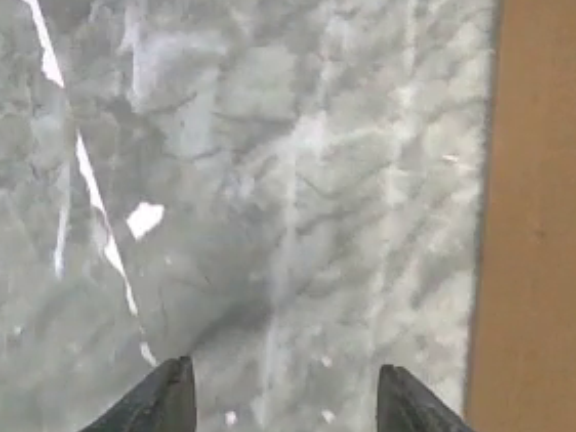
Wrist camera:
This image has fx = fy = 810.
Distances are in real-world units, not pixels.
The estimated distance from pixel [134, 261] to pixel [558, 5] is 11.7 cm.
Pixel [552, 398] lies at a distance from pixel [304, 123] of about 9.0 cm.
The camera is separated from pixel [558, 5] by 19.4 cm.
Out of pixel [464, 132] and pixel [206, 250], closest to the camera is pixel [206, 250].
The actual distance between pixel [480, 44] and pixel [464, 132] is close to 2.4 cm.
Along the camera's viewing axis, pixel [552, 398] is 19.2 cm out.
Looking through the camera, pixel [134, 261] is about 18.2 cm away.
